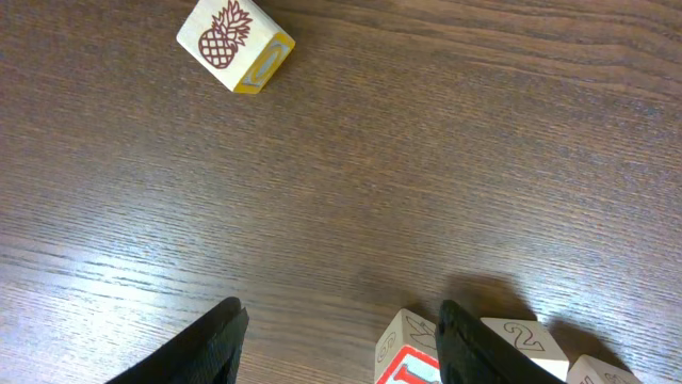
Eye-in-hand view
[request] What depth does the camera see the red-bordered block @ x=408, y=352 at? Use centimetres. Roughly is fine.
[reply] 15
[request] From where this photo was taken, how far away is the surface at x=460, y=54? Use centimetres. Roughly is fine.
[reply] 15
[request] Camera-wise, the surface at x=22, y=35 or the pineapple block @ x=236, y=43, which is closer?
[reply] pineapple block @ x=236, y=43
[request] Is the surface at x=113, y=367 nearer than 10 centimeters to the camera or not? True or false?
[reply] false
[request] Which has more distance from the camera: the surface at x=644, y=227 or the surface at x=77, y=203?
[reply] surface at x=77, y=203
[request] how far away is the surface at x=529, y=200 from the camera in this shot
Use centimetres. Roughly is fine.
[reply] 16
